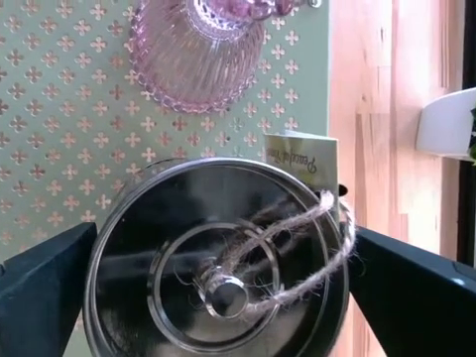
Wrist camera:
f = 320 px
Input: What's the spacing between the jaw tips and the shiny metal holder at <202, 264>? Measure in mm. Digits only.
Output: 22
